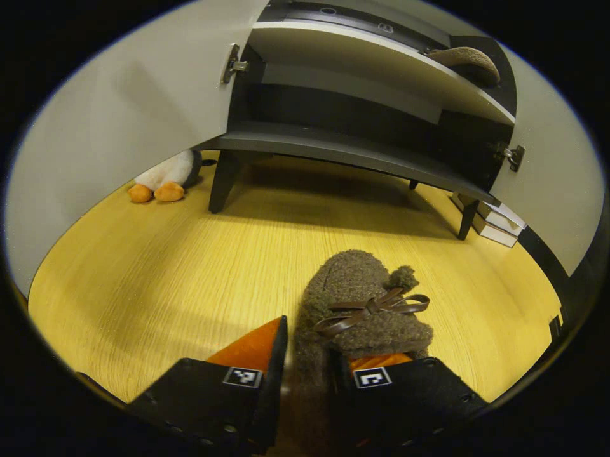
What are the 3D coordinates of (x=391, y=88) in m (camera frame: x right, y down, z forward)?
(0.200, -0.375, 0.334)

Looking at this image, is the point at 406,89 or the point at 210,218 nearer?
the point at 210,218

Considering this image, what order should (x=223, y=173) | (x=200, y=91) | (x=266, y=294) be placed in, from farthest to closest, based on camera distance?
(x=223, y=173)
(x=266, y=294)
(x=200, y=91)

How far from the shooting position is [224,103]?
0.164m

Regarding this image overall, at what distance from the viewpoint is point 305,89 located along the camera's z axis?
34.8 cm

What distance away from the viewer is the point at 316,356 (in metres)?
0.100

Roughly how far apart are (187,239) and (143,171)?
5.92 inches

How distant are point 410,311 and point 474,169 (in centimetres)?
38.6

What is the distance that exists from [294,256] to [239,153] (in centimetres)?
15.6

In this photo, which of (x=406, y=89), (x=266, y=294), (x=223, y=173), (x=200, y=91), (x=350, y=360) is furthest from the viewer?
(x=406, y=89)

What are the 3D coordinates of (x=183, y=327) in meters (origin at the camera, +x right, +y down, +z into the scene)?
(-0.104, 0.095, 0.130)

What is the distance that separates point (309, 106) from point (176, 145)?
372 mm

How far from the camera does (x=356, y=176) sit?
1.630 feet

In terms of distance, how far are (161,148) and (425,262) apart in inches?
12.88

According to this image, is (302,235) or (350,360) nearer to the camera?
(350,360)

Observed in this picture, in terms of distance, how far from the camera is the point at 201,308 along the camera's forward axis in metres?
0.151

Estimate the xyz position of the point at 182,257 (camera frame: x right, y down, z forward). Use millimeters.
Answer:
(-136, 36, 194)

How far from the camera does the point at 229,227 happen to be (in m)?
0.250

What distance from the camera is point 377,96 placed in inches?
13.88

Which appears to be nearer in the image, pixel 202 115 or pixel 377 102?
pixel 202 115

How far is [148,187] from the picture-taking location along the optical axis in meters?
0.255

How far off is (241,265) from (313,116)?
0.391 metres

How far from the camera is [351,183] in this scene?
441 millimetres
